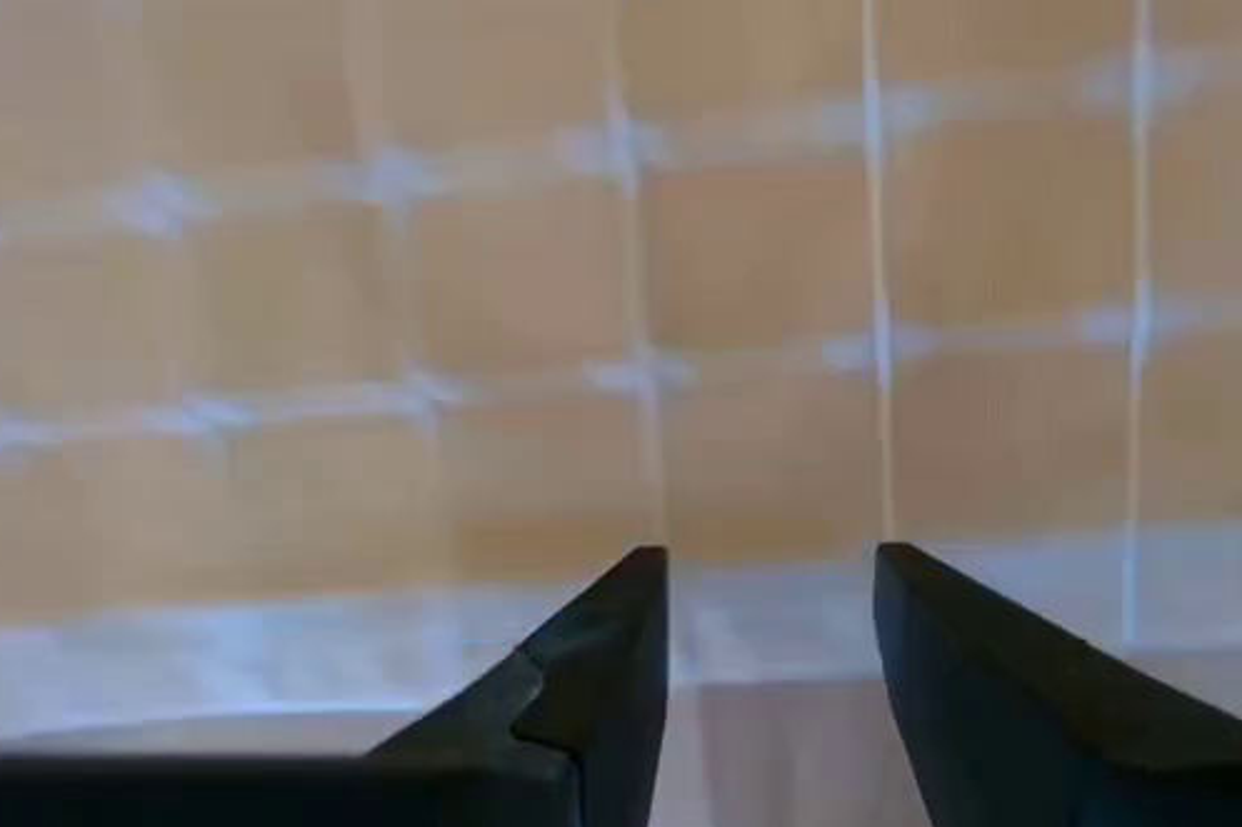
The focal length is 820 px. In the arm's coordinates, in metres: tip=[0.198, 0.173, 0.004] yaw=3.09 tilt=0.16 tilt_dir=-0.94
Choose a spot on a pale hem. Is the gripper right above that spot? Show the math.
Pale hem: at (753, 613)
Spot straight below the gripper: (778, 548)
Gap right in the image ≈ -0.003 m
Gap up in the image ≈ -0.010 m
Image right, in the arm's axes = (cos(yaw), sin(yaw)) = (cos(3.09), sin(3.09)) = (-0.999, 0.052)
Image up, in the arm's axes = (-sin(yaw), cos(yaw)) = (-0.052, -0.999)
Move = gap right · image right + gap up · image up = -0.003 · (-0.999, 0.052) + (-0.010) · (-0.052, -0.999) = (0.004, 0.010) m
Goal = tip + move = (0.198, 0.173) + (0.004, 0.010) = (0.202, 0.183) m
Distance to move = √(0.004² + 0.010²) = 0.011 m
Lined up (within 0.02 m)? 0.011 < 0.02, so yes
